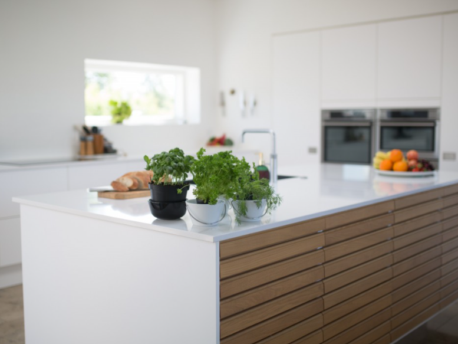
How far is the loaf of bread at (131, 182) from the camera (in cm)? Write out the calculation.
Opposite edges: (111, 183), (150, 179)
True span ≈ 19.1 cm
Span in the image = √((150 - 111)² + (183 - 179)²) = 39 px
Focal length ≈ 530 px
Distance = focal length · true span / span in the image = 530 · 19.1 / 39 = 259.6 cm
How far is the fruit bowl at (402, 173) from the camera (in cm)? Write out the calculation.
Opposite edges: (376, 173), (434, 174)
True span ≈ 34.6 cm
Span in the image = √((434 - 376)² + (174 - 173)²) = 58 px
Distance = focal length · true span / span in the image = 530 · 34.6 / 58 = 316.2 cm
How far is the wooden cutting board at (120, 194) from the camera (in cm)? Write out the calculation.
Opposite edges: (97, 195), (150, 194)
True span ≈ 24.5 cm
Span in the image = √((150 - 97)² + (195 - 194)²) = 53 px
Distance = focal length · true span / span in the image = 530 · 24.5 / 53 = 245.0 cm
